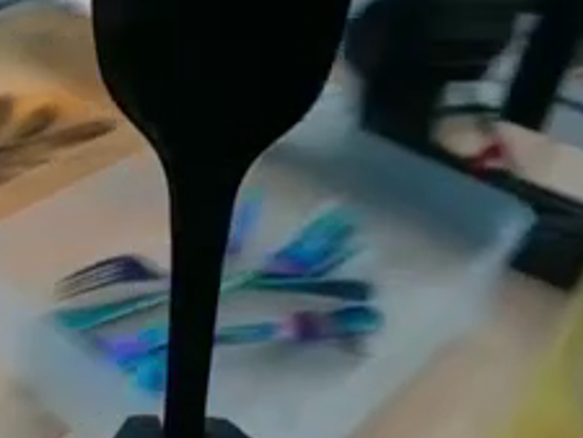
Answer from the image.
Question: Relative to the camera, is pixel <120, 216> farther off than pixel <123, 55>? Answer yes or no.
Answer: Yes

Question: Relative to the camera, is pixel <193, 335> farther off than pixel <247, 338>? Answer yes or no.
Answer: No

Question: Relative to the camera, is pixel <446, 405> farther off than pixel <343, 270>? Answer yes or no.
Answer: No

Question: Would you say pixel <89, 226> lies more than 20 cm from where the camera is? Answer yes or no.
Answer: Yes

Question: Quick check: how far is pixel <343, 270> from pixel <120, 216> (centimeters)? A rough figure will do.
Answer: 14 cm

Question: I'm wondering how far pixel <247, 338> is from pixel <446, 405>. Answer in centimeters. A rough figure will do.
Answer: 11 cm

